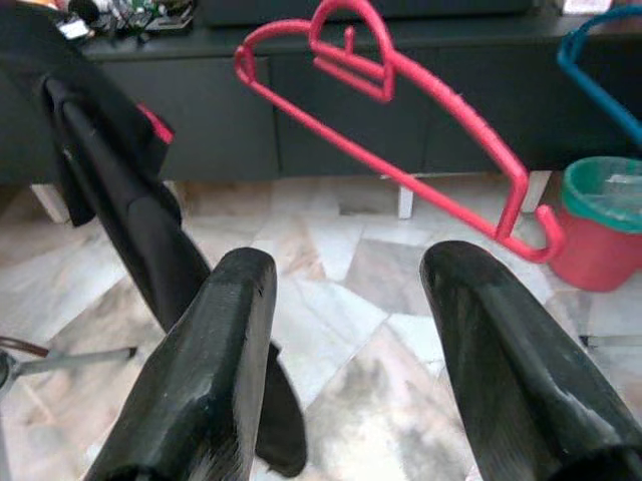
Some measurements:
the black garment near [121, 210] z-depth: 13in.
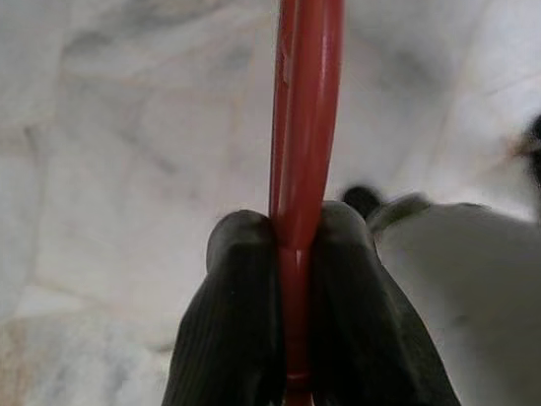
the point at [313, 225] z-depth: 3in.
